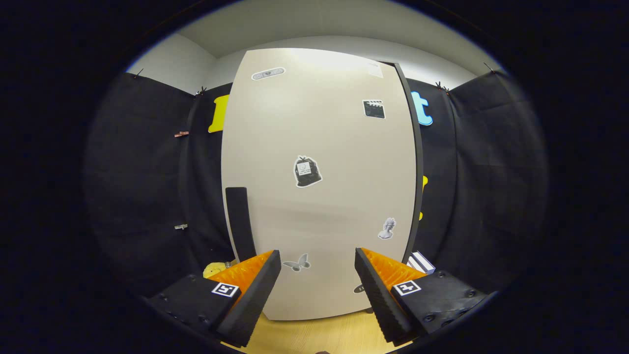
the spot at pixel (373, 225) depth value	10.4in.
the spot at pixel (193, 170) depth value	30.1in.
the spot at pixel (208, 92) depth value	29.9in.
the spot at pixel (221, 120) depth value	29.8in.
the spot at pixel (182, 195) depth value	28.9in.
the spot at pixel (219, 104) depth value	29.6in.
